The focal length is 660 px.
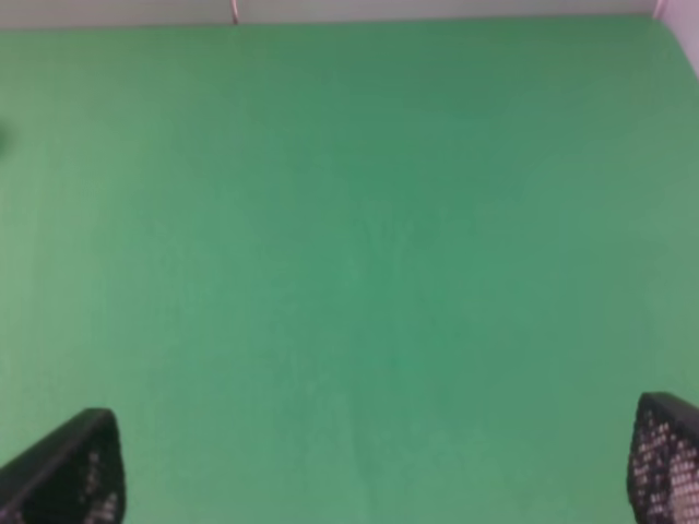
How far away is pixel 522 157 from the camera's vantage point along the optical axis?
1.697ft

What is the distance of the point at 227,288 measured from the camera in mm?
438

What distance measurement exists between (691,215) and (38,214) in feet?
1.542

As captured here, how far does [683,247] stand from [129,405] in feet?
1.238

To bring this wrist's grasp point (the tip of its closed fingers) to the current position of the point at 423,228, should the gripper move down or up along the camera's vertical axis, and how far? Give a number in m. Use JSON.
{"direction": "up", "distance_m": 0.058}

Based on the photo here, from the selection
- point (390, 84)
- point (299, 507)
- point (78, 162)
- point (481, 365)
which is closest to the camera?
point (299, 507)

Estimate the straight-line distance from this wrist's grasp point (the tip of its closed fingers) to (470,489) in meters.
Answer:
0.256

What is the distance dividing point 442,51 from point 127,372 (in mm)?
400

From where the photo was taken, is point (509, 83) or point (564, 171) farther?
point (509, 83)

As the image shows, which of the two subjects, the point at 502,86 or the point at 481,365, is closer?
the point at 481,365

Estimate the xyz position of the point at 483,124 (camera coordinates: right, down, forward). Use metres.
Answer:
(0.112, -0.117, 0.543)

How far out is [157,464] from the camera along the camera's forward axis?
36.4 cm

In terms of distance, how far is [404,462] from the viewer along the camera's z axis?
0.362 meters

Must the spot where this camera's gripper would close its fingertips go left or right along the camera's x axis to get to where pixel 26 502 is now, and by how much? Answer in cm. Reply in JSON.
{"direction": "left", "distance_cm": 4.8}

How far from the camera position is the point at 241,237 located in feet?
1.534

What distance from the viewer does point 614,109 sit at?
1.817 feet

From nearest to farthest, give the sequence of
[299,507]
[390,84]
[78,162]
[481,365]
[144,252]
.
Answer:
[299,507]
[481,365]
[144,252]
[78,162]
[390,84]

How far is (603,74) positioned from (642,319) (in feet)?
0.864

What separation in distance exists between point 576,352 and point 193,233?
10.57 inches

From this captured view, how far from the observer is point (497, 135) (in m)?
0.534

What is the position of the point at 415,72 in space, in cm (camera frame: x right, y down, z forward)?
(6.1, -17.4, 58.9)

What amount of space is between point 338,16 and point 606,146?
27.9 centimetres

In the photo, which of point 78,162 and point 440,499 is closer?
point 440,499

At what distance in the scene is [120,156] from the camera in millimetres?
519

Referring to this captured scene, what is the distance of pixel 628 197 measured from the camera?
0.490 metres

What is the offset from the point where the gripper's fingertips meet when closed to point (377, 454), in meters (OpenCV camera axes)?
(0.012, 0.073, 0.245)

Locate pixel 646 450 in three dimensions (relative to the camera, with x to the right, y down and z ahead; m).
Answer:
(0.050, 0.031, 0.112)
